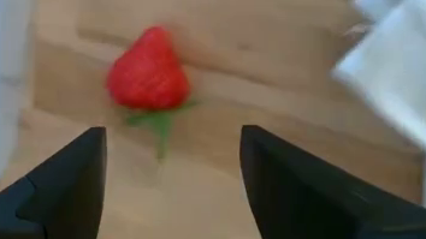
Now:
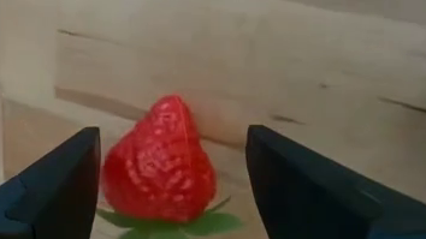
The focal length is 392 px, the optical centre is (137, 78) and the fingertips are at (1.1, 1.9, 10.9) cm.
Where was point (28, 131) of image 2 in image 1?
[55, 66]
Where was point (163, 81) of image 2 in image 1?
[157, 19]
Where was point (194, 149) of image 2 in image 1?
[171, 61]
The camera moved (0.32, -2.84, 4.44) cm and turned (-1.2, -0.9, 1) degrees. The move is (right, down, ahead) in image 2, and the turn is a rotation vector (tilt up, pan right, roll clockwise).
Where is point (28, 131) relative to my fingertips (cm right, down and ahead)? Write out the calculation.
Same point in image 1: (55, 66)
Lens distortion: small
With the camera's turn undone = (55, 66) rotated by (1.2, 0.9, -1) degrees = (61, 59)
Shift in y = 59 - 131 = -72 px
Pixels from centre = 59 - 78 = -19 px
Depth = (focal length * move down - pixels from centre * move ahead) / shift = (392 * (-2.84) - (-19) * 4.44) / (-72) = (-1113.28 - (-84.36)) / (-72) = -1028.92 / (-72) = 14.3 cm
Right of the camera = (x - centre x) * depth / focal length = (28 - 137) * 14.3 / 392 = -4.0 cm
Down from the camera = (y - centre y) * depth / focal length = (131 - 78) * 14.3 / 392 = 1.9 cm
Offset = (right, down, depth) - fingertips = (-4.0, 1.9, 14.3) - (1.1, 1.9, 10.9) = (-5.1, 0.0, 3.4) cm
Between the fingers? no
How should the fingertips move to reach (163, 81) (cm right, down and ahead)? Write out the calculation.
Same point in image 1: (157, 19)
Lens distortion: small
With the camera's turn undone = (157, 19) rotated by (1.2, 0.9, -1) degrees = (162, 10)
Shift in y = 10 - 81 = -71 px
Pixels from centre = 10 - 78 = -68 px
Depth = (focal length * move down - pixels from centre * move ahead) / shift = (392 * (-2.84) - (-68) * 4.44) / (-71) = (-1113.28 - (-301.92)) / (-71) = -811.36 / (-71) = 11.4 cm
Right of the camera = (x - centre x) * depth / focal length = (163 - 137) * 11.4 / 392 = 0.8 cm
Down from the camera = (y - centre y) * depth / focal length = (81 - 78) * 11.4 / 392 = 0.1 cm
Offset = (right, down, depth) - fingertips = (0.8, 0.1, 11.4) - (1.1, 1.9, 10.9) = (-0.3, -1.8, 0.5) cm
Between the fingers? maybe
